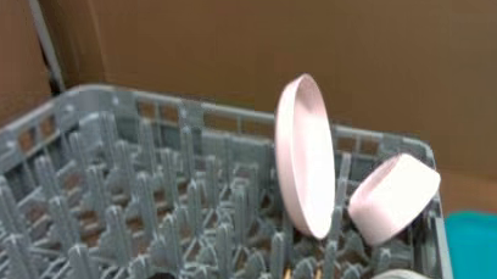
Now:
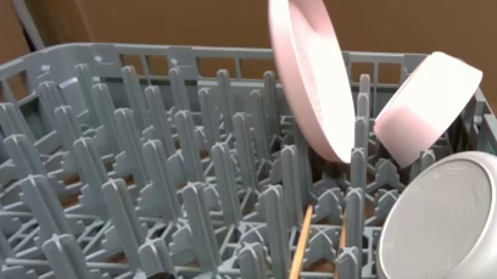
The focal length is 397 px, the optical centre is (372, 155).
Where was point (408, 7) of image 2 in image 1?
[393, 84]
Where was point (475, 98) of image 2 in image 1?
[433, 199]
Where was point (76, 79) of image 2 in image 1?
[95, 119]
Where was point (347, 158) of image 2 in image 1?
[324, 234]
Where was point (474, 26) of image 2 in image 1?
[447, 106]
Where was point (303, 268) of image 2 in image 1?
out of view
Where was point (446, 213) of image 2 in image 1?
out of view
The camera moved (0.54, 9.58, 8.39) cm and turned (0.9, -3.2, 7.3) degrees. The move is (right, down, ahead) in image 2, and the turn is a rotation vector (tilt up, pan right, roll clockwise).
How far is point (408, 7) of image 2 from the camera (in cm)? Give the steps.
In image 1: (393, 84)
Lens distortion: small
With the camera's turn undone = (393, 84) rotated by (-0.9, 3.2, -7.3) degrees = (406, 87)
Disparity in y = 87 - 7 = 80 px
Pixels from centre = 87 - 155 = -68 px
Depth = (focal length × move down - pixels from centre × move ahead) / disparity = (397 × 9.58 - (-68) × 8.39) / 80 = (3803.26 - (-570.52)) / 80 = 4373.78 / 80 = 54.7 cm
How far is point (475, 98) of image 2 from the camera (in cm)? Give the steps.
In image 1: (433, 199)
Lens distortion: small
With the camera's turn undone = (433, 199) rotated by (-0.9, 3.2, -7.3) degrees = (462, 196)
Disparity in y = 196 - 98 = 98 px
Pixels from centre = 196 - 155 = 41 px
Depth = (focal length × move down - pixels from centre × move ahead) / disparity = (397 × 9.58 - 41 × 8.39) / 98 = (3803.26 - 343.99) / 98 = 3459.27 / 98 = 35.3 cm
